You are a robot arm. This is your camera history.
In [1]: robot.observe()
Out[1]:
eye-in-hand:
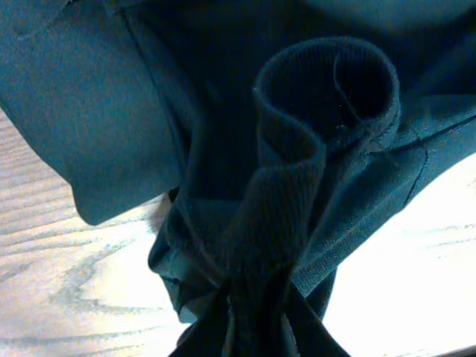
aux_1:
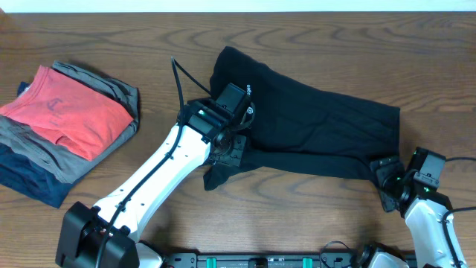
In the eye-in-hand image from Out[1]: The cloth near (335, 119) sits 6.9 in from the camera.
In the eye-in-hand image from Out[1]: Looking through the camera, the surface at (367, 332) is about 10.0 in away.
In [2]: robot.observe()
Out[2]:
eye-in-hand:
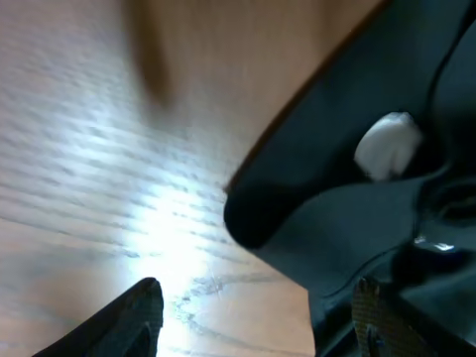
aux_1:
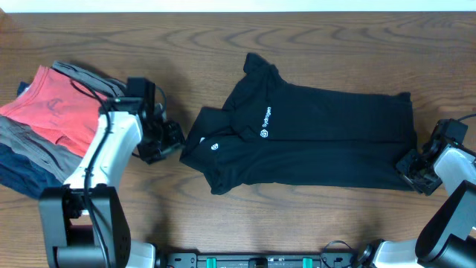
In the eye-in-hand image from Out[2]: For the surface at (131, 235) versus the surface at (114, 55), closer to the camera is the surface at (114, 55).
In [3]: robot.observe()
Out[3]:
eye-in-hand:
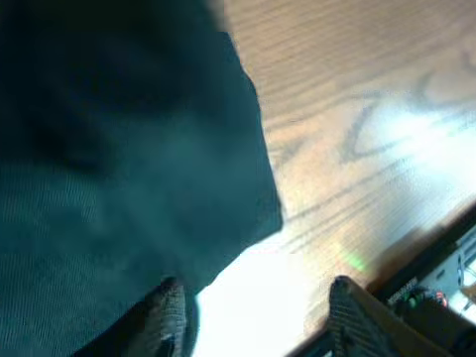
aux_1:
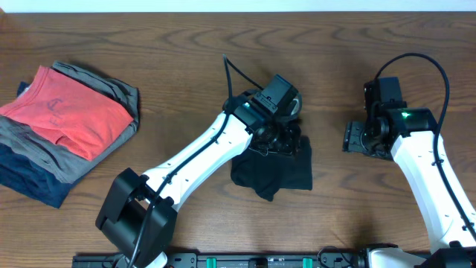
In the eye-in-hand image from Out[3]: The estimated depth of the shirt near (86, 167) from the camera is 6.8 in.
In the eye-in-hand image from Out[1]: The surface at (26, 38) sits 6.8 in from the camera.
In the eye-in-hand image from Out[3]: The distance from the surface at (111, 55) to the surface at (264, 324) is 9.5 in.
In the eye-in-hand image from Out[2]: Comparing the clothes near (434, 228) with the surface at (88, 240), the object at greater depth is the clothes near (434, 228).
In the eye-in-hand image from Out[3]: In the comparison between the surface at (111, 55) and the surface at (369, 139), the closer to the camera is the surface at (111, 55).
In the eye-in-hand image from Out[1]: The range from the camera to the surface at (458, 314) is 9.9 in.
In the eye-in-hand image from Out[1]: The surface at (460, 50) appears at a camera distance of 7.2 in.
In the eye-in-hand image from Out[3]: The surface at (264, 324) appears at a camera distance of 11.1 in.
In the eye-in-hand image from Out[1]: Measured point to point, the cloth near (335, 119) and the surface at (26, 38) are 6.7 in apart.
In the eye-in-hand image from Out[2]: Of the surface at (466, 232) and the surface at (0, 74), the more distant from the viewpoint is the surface at (466, 232).
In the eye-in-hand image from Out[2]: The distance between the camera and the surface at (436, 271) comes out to 7.6 in.
